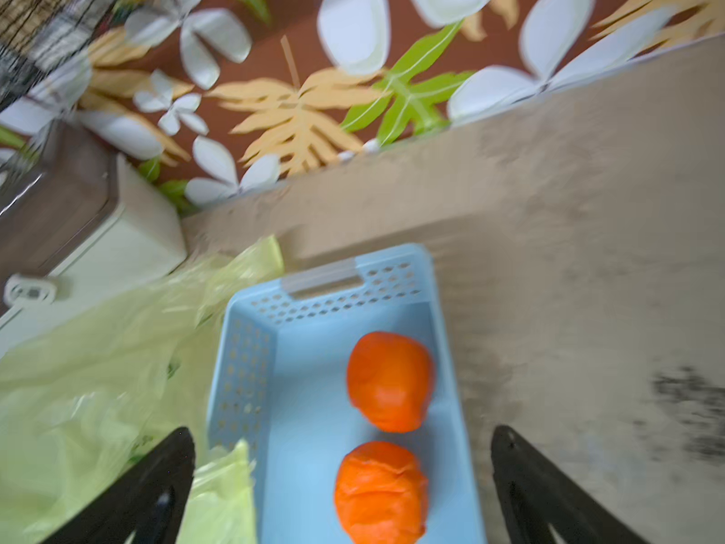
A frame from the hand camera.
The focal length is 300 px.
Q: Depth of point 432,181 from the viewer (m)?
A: 0.40 m
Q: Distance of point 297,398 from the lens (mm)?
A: 325 mm
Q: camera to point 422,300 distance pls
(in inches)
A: 13 in
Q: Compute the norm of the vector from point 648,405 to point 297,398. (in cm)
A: 29 cm
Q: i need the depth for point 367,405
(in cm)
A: 24 cm
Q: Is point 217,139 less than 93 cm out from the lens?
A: yep
